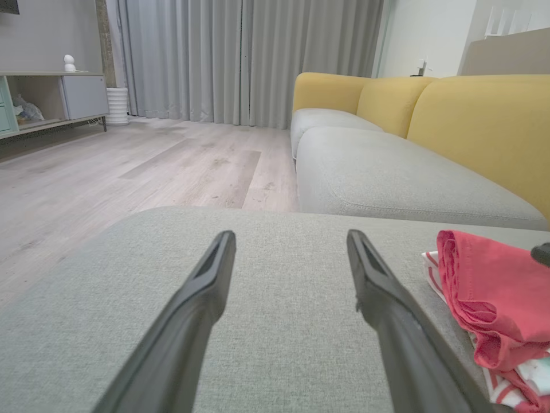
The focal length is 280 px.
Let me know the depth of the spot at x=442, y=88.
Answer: Its depth is about 127.4 cm.
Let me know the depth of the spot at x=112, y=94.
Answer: Its depth is about 277.9 cm.
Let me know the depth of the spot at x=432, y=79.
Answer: Its depth is about 146.8 cm.
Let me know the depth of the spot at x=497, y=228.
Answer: Its depth is about 45.4 cm.
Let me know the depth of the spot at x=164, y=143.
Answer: Its depth is about 240.8 cm.
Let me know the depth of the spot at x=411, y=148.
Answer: Its depth is about 110.7 cm.
